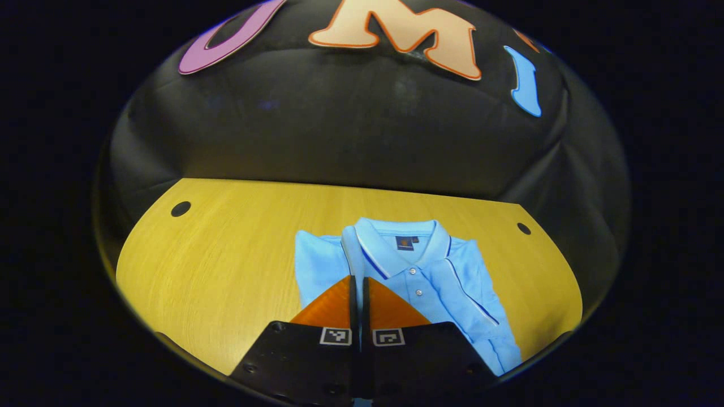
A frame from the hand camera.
3D dist the surface at (262, 202) to the surface at (450, 111) (inches): 15.5
depth reading for the surface at (245, 242) (inches): 8.3
spatial distance the surface at (372, 209) to the surface at (245, 242) (inches): 8.4
the surface at (372, 209) depth estimate (inches): 12.3
